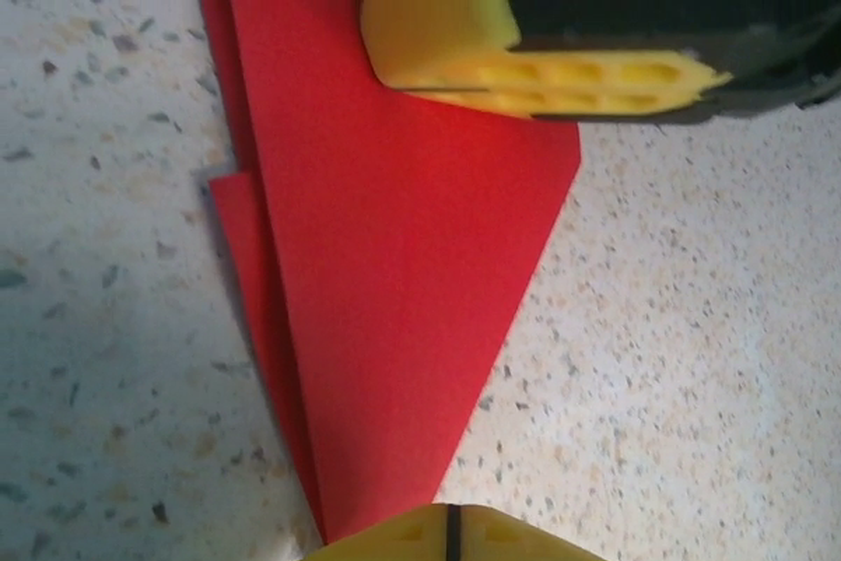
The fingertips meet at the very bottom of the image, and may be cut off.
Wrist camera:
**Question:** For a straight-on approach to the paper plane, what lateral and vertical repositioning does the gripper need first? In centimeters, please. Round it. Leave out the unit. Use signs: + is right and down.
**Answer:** -1, -3

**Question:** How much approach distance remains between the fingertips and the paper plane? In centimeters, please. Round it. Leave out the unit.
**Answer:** 4

